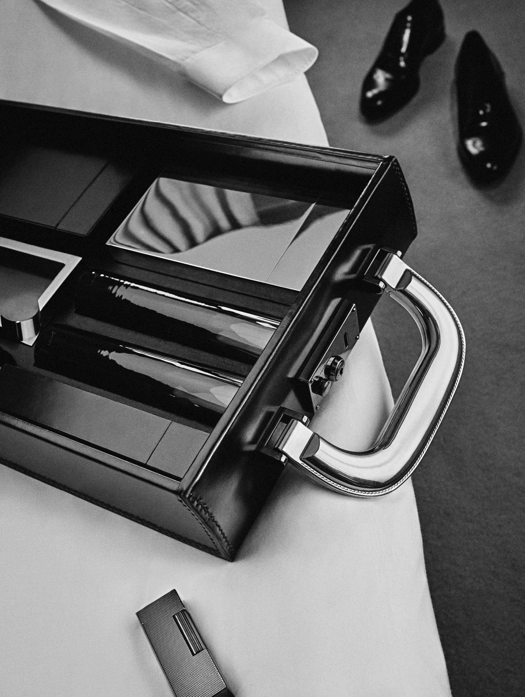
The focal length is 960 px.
Taking depth into account, what's the distance between the polished chrome handle at pixel (408, 406) and the white shirt cuff at pixel (249, 61) (m)?
=> Approx. 0.410 m
distance from camera to the black cylindrical container at pixel (137, 373) (m)?
=> Approx. 0.681 m
Using depth, how far is the black cylindrical container at pixel (137, 373) from the spot at (371, 558) (m)?
=> Approx. 0.208 m
How far is the spot at (19, 399) from the spot at (53, 360) (m)?
=> Approx. 0.071 m
